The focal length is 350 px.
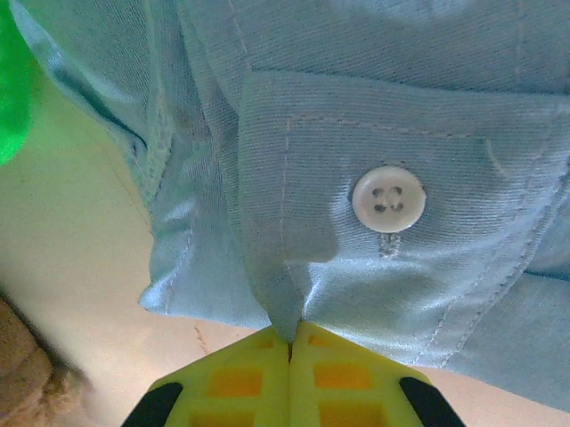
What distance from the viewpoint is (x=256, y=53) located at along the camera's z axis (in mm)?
70

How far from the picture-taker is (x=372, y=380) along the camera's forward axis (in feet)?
0.214

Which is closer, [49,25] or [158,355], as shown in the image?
[49,25]

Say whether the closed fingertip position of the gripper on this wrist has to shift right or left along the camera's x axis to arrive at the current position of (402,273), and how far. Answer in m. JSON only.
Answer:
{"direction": "right", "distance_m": 0.027}

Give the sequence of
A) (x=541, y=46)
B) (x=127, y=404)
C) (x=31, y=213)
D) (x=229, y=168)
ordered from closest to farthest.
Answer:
(x=541, y=46), (x=229, y=168), (x=31, y=213), (x=127, y=404)

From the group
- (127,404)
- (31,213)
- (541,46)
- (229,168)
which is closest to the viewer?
(541,46)

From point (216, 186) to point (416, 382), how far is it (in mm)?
65

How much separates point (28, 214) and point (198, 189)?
4.12 inches

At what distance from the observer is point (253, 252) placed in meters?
0.082

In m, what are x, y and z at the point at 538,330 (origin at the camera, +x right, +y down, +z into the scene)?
(0.066, 0.031, 0.091)

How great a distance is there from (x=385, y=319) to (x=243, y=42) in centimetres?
7.6

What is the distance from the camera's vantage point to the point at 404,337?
0.097 meters

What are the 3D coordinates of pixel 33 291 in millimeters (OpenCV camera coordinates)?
(-132, 41, 181)

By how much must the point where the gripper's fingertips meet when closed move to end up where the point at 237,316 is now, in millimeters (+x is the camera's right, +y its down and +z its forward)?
(-17, -2, 19)

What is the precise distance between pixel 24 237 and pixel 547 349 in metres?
0.204

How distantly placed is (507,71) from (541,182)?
0.023 meters

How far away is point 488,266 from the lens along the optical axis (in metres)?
0.083

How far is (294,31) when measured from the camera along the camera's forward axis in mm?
67

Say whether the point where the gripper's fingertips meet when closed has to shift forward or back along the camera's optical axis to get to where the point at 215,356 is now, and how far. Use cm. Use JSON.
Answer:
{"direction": "back", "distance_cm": 2.0}

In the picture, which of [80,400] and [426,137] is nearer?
[426,137]

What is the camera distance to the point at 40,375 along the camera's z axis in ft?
0.615

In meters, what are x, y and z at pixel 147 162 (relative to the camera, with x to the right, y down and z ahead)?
(-0.040, -0.015, 0.101)

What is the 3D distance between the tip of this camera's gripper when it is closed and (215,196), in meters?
0.045

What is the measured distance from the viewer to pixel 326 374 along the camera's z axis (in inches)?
2.79

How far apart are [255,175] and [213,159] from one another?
0.020 m

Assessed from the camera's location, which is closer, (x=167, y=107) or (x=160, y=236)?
(x=167, y=107)

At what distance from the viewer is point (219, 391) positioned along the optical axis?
66mm
